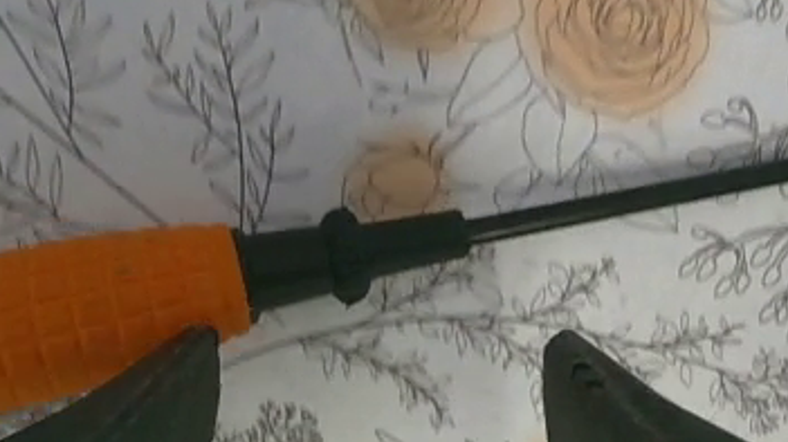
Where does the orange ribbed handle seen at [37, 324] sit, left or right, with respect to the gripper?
left

